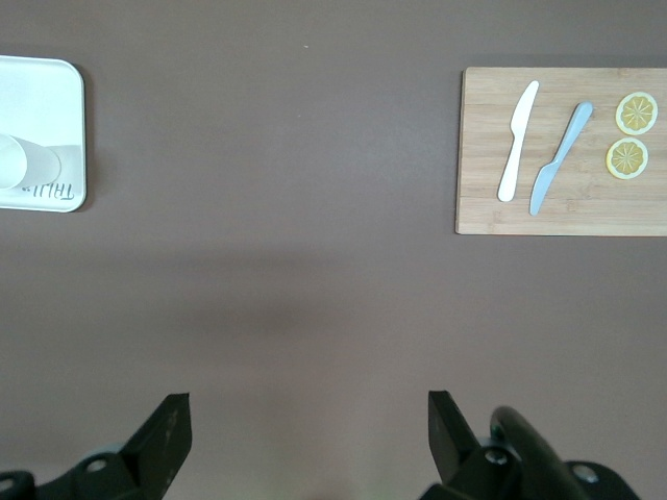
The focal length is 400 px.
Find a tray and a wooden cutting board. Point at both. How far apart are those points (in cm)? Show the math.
Tray: pixel (40, 89), depth ~ 58.8 cm
Wooden cutting board: pixel (587, 202), depth ~ 59.5 cm
Difference in the image plane ~ 82.6 cm
Depth difference = 59.5 - 58.8 = 0.7 cm
Total distance = sqrt(difference in the image plane**2 + depth difference**2) = sqrt(82.6**2 + 0.7**2) = 82.6 cm
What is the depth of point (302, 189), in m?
0.609
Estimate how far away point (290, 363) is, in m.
0.646
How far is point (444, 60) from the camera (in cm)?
58.1
